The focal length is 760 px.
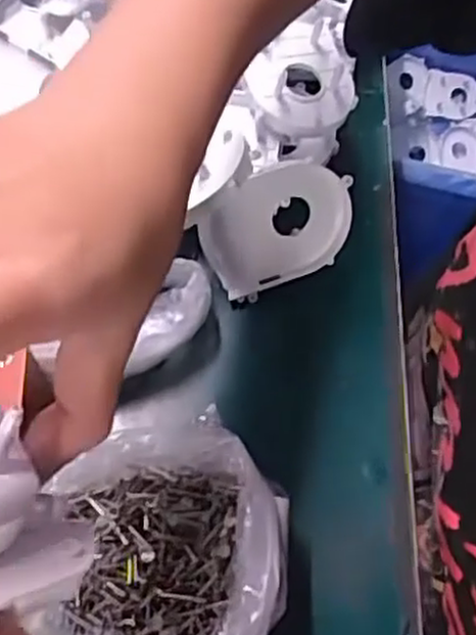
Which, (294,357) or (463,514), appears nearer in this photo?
(463,514)

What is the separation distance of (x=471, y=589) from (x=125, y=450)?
0.145m

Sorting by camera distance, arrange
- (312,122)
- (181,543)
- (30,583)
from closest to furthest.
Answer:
1. (30,583)
2. (181,543)
3. (312,122)

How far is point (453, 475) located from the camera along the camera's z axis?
0.287m

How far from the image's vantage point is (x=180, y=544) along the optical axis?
12.17 inches

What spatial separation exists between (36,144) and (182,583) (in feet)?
0.601

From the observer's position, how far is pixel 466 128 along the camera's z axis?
3.144 feet

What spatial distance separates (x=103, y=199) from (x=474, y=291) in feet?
0.504

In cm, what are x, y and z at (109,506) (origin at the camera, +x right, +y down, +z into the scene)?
(-5.2, 7.8, 31.7)

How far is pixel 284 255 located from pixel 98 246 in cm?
25.4

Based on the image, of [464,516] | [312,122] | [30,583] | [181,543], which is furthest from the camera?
[312,122]

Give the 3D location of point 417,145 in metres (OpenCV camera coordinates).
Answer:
(0.230, -0.220, 0.968)

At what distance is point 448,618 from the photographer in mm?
290

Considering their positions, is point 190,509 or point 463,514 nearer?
point 463,514

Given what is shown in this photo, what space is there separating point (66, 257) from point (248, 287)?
0.254 metres

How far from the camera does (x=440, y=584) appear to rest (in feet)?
0.978

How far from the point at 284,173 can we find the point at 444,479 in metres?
0.187

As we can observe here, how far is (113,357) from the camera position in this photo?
0.217 meters

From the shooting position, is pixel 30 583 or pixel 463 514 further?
pixel 463 514

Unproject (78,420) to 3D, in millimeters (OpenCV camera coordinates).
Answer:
(-44, 29, 215)

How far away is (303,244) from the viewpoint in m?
0.432

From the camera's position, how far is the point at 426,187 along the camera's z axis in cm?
66.1

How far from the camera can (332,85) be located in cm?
44.7
